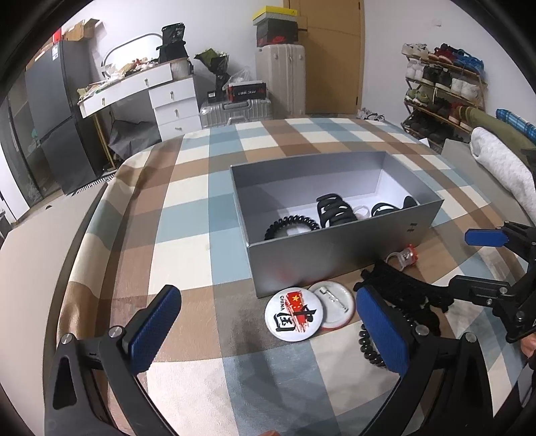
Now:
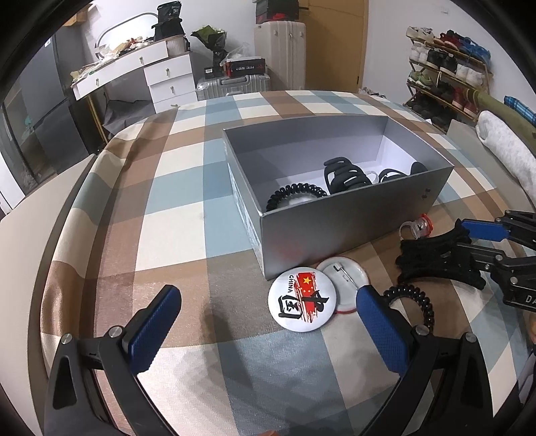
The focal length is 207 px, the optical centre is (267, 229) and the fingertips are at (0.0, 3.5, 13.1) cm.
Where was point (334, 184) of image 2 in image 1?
[324, 218]
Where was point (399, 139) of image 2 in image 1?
[395, 173]
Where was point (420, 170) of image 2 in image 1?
[411, 204]
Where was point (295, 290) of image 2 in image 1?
[287, 308]
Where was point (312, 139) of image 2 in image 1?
[310, 174]
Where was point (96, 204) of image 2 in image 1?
[109, 231]
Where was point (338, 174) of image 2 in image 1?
[328, 210]
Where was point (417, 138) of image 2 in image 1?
[411, 171]
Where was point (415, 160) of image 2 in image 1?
[408, 194]
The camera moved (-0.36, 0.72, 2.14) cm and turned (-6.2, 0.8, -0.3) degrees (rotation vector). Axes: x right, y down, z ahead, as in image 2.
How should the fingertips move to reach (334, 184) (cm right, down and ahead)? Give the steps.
Match in image 1: (324, 218)
Lens distortion: too large to triangulate
Depth by eye ≈ 13.8 cm
Right of the camera ≈ 4.7 cm
Down from the camera ≈ -3.2 cm
Offset = (right, down, depth) − fingertips = (4.7, -3.2, 13.8) − (0.0, 3.5, 13.1) = (4.7, -6.7, 0.7) cm
Is that point where the fingertips would close? no
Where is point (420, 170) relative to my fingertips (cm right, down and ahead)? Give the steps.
Match in image 1: (411, 204)
Lens distortion: too large to triangulate
Depth by eye ≈ 14.8 cm
Right of the camera ≈ 14.2 cm
Down from the camera ≈ -5.5 cm
Offset = (right, down, depth) − fingertips = (14.2, -5.5, 14.8) − (0.0, 3.5, 13.1) = (14.2, -9.0, 1.7) cm
Is that point where the fingertips would close? no
